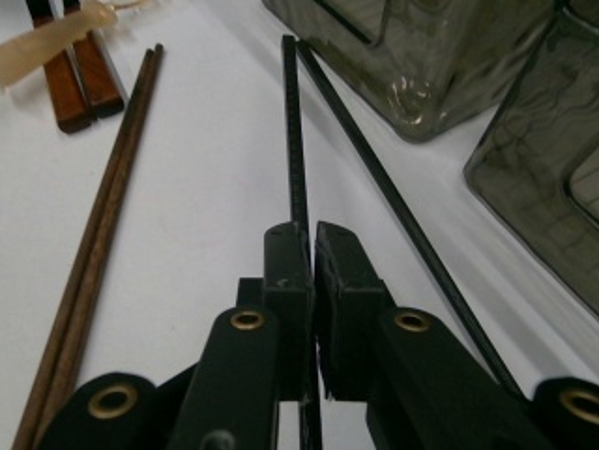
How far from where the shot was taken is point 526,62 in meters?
0.133

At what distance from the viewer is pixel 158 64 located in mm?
220

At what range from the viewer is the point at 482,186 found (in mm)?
170

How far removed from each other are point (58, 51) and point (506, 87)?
22.9cm

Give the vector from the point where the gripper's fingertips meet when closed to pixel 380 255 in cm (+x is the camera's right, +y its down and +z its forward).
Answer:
(3.2, 0.3, 4.8)

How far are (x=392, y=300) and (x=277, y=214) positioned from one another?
0.317ft

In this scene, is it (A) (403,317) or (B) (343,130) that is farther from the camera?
(B) (343,130)

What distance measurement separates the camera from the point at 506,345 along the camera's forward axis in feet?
0.474

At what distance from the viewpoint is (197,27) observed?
239 mm

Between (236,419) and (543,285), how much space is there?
0.145m

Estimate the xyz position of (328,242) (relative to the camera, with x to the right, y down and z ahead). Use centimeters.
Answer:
(0.6, 0.4, 9.2)

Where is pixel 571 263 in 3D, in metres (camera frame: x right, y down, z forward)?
(0.093, 0.013, 0.147)

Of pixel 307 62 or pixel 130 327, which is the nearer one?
pixel 130 327

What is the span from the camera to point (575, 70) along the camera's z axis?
11.9 centimetres

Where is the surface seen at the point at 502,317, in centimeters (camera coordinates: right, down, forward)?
(7.1, 3.3, 14.9)

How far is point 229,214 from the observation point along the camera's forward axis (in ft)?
0.560

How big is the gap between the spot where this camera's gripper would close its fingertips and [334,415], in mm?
49

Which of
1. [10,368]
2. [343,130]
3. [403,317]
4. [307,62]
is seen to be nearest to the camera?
[403,317]

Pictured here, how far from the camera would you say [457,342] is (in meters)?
0.067

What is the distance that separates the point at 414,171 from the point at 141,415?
15.6cm

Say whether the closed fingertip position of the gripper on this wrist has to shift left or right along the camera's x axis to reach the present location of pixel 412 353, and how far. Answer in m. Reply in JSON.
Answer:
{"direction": "right", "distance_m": 0.018}

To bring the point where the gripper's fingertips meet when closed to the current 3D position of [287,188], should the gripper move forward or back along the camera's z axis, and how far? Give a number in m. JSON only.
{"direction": "forward", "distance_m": 0.065}

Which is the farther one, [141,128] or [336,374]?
[141,128]

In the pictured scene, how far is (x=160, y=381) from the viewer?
0.445 ft

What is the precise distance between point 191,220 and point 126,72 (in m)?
0.111

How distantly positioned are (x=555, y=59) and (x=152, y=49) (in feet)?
0.653

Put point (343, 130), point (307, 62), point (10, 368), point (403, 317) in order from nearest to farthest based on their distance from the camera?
point (403, 317), point (10, 368), point (343, 130), point (307, 62)
